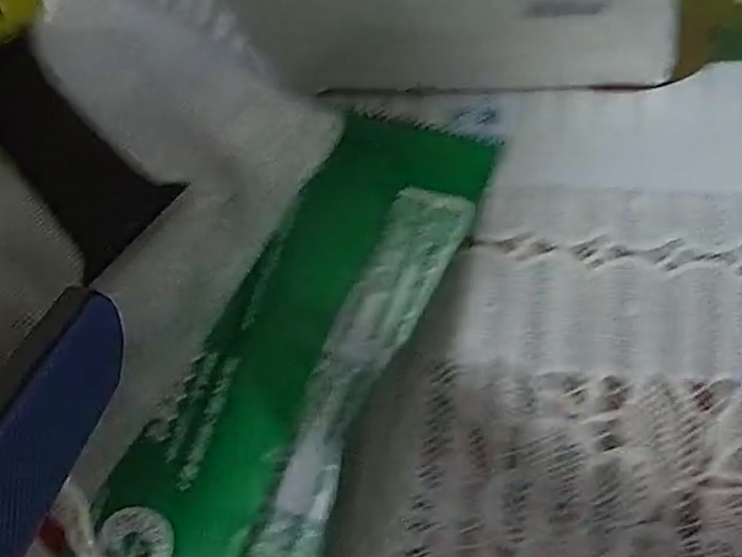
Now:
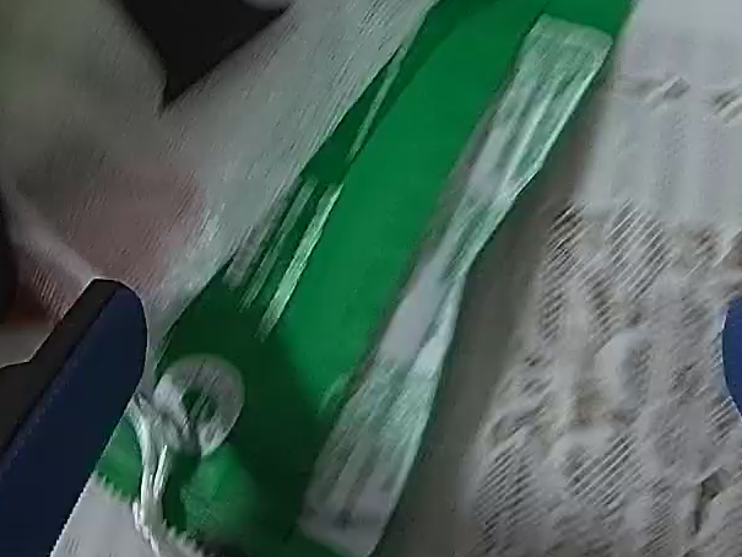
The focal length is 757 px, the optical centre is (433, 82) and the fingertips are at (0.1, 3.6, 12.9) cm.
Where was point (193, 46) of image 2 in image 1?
[104, 229]
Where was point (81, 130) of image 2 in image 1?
[16, 309]
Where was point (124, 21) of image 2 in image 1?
[43, 210]
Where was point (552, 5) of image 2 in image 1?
[415, 177]
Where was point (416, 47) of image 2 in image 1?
[295, 224]
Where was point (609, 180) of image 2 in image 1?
[479, 336]
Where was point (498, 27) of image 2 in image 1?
[366, 202]
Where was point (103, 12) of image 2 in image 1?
[24, 202]
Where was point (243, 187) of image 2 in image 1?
[157, 356]
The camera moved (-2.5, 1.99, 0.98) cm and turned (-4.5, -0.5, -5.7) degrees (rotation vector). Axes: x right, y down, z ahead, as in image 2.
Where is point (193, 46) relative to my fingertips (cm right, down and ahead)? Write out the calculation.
Match in image 1: (104, 229)
Lens distortion: too large to triangulate
Depth by eye ≈ 14.4 cm
Right of the camera = (x − centre x) × depth ÷ focal length = (193 − 433) × 14.4 ÷ 757 = -4.6 cm
Down from the camera = (y − centre y) × depth ÷ focal length = (46 − 82) × 14.4 ÷ 757 = -0.7 cm
From the fingertips = (right, down, depth) − fingertips = (-4.6, -0.7, 14.4) − (0.1, 3.6, 12.9) = (-4.7, -4.3, 1.5) cm
Would the fingertips close on that exact spot? no
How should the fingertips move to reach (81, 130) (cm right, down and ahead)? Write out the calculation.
Match in image 1: (16, 309)
Lens distortion: too large to triangulate
Depth by eye ≈ 14.0 cm
Right of the camera ≈ -7.1 cm
Down from the camera ≈ 1.0 cm
From the fingertips = (right, down, depth) − fingertips = (-7.1, 1.0, 14.0) − (0.1, 3.6, 12.9) = (-7.2, -2.6, 1.1) cm
Would the fingertips close on that exact spot? no
